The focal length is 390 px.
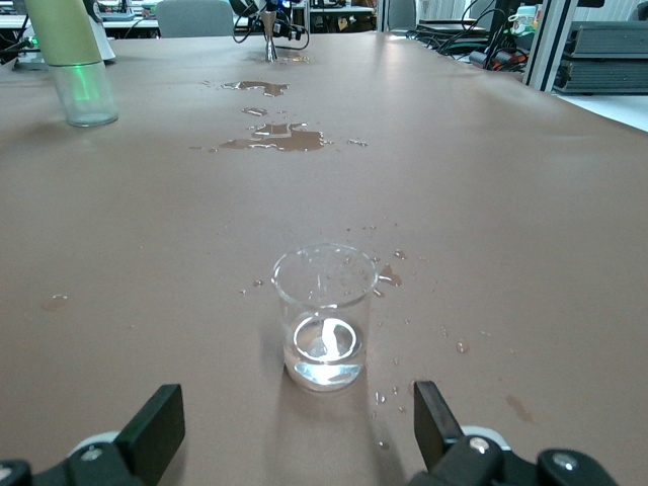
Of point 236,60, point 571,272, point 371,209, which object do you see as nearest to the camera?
point 571,272

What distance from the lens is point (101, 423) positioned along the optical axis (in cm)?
18.9

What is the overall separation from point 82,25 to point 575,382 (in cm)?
68.0

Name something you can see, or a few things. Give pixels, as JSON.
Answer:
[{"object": "glass beaker", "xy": [325, 315]}]

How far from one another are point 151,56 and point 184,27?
1.440 meters

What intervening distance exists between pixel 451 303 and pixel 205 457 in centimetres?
17.1

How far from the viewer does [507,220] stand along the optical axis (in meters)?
0.349

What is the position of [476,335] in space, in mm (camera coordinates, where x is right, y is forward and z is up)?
(91, 236, -55)

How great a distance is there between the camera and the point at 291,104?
0.685 meters

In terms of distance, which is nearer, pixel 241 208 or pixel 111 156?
pixel 241 208

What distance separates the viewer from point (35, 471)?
0.171 metres

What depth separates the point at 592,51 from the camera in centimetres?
74.7

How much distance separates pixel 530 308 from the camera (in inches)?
10.06

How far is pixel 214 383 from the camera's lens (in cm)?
20.9

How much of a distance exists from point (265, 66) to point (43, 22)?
0.573m

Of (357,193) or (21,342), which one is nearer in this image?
(21,342)

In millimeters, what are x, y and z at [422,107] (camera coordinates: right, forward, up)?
(164, 664, 232)

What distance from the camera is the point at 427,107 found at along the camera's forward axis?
664 millimetres
